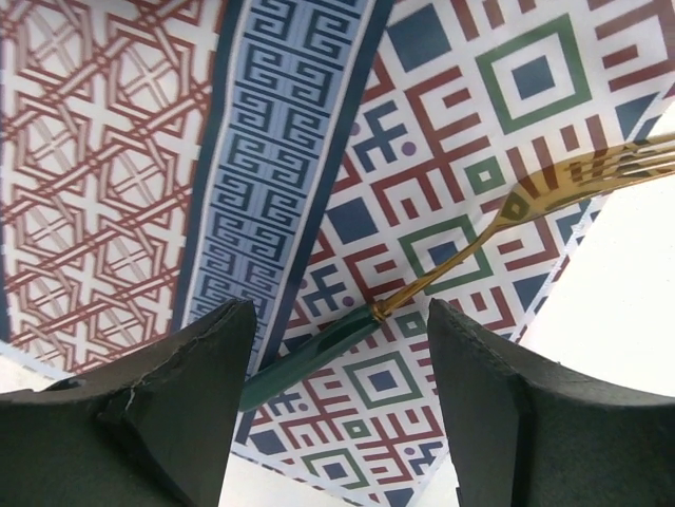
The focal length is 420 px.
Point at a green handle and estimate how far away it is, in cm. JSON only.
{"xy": [327, 345], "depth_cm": 16.3}
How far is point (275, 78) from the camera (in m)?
0.13
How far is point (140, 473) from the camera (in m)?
0.07
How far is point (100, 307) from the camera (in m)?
0.19
